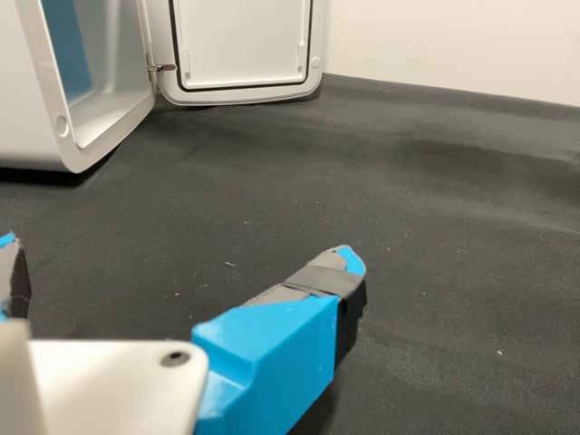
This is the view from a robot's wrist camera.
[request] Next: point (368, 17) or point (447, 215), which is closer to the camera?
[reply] point (447, 215)
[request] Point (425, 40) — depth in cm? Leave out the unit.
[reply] 64.7
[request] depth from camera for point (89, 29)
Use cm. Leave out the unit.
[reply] 43.3
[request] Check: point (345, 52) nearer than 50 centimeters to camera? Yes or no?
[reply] No.
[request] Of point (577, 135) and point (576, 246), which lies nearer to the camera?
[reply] point (576, 246)
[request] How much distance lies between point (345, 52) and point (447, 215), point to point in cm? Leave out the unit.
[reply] 49.8
